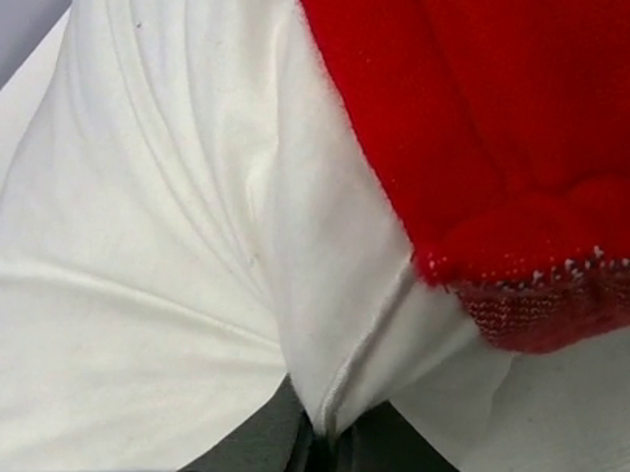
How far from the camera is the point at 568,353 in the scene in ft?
1.178

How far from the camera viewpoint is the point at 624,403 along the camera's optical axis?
0.341 meters

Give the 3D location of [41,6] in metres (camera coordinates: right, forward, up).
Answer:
(-0.253, 0.602, 0.211)

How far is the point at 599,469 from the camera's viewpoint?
34.7cm

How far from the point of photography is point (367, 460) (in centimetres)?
7.9

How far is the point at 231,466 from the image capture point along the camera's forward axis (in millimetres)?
78

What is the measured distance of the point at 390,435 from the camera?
3.50 inches

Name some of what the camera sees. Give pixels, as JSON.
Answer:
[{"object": "pillowcase", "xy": [568, 98]}]

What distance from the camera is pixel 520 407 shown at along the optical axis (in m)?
0.373

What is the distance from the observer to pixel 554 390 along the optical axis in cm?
36.3

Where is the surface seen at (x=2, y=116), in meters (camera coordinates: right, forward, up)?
(-0.323, 0.668, 0.122)
